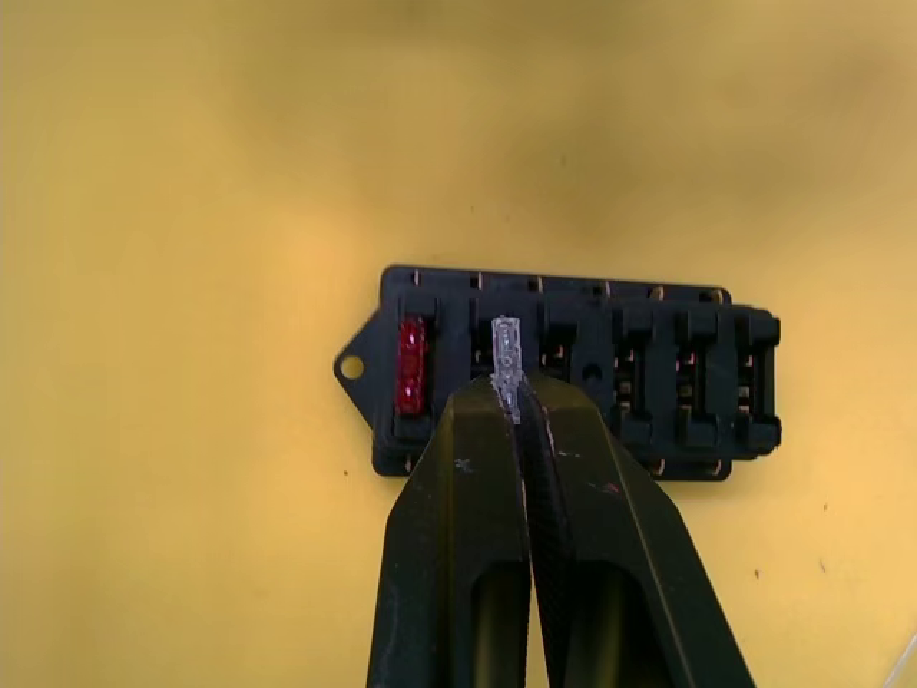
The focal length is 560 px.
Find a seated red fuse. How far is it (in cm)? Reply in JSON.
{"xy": [411, 366], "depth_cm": 11.5}
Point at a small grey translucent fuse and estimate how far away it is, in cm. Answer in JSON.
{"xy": [505, 349], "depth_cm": 11.0}
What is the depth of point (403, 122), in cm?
14.0
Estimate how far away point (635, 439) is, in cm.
11.9
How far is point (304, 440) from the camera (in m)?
0.129
